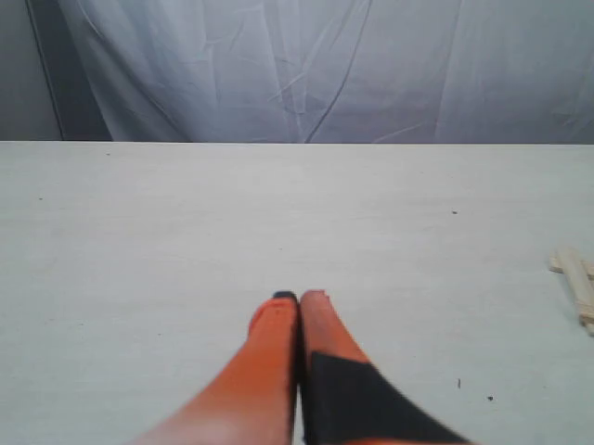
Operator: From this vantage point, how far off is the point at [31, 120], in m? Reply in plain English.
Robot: It's about 0.803 meters away.
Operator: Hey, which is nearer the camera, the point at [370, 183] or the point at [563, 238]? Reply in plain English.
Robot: The point at [563, 238] is nearer.
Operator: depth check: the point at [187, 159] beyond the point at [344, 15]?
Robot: no
